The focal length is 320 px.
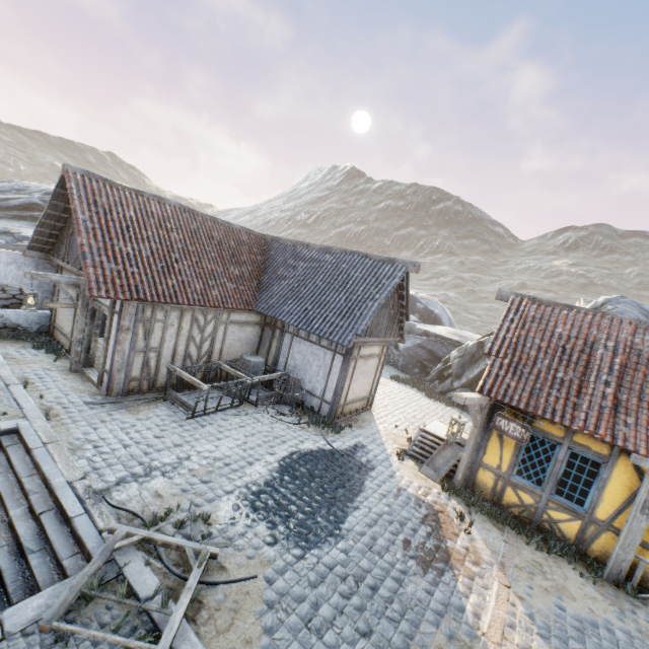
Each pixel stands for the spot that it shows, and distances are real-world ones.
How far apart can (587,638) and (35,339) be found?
53.9 feet

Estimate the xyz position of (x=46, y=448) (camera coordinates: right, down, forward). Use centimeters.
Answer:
(-570, 254, 664)

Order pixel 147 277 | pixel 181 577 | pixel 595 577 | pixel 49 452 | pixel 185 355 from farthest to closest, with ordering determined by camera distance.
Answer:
1. pixel 185 355
2. pixel 147 277
3. pixel 595 577
4. pixel 49 452
5. pixel 181 577

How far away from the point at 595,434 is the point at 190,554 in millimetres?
8464

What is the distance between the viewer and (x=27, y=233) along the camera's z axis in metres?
17.9

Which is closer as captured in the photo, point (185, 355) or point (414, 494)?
point (414, 494)

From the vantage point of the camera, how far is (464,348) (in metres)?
18.5

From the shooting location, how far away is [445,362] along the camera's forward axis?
20.0 meters

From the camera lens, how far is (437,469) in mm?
9719

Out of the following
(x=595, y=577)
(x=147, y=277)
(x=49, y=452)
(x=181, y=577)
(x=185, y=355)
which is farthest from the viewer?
(x=185, y=355)

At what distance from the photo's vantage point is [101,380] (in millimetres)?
9445

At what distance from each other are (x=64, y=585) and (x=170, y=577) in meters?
1.32

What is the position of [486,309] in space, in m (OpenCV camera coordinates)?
(29.39, -2.67, 58.97)

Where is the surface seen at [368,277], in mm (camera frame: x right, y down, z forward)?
(1588, -1697, 11680)

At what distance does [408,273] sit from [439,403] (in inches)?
337

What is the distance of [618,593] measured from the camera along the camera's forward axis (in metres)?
6.82

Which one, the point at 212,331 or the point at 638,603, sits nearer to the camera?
the point at 638,603

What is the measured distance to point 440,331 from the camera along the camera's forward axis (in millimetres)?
28312

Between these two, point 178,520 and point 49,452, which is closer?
point 178,520

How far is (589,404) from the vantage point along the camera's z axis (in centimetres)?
756

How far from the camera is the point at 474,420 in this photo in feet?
28.3

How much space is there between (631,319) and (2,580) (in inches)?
555

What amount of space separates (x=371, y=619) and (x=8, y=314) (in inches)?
558
